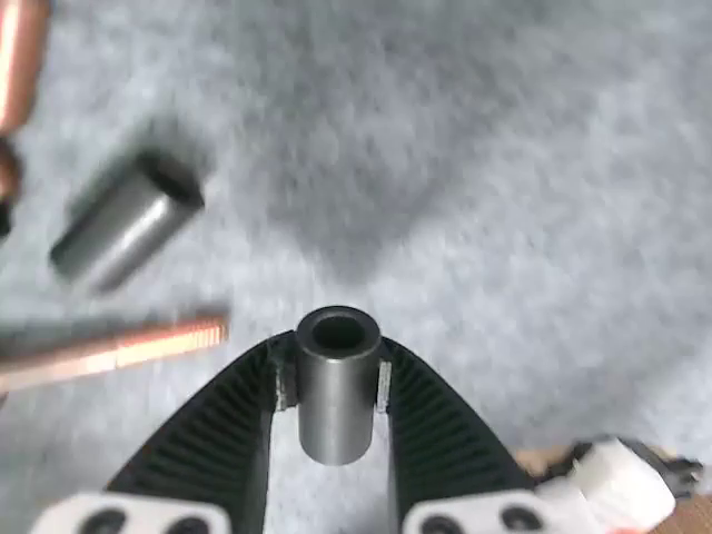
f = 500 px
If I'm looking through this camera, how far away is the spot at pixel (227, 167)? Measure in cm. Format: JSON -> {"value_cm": 11.8}
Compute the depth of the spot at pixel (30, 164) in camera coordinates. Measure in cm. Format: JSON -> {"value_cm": 11.1}
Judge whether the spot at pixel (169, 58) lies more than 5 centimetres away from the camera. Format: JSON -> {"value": true}
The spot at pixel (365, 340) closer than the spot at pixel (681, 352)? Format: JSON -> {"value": true}
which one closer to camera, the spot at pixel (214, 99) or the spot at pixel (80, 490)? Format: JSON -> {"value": "spot at pixel (214, 99)"}
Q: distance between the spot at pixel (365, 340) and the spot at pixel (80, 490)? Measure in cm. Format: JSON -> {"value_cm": 14.6}
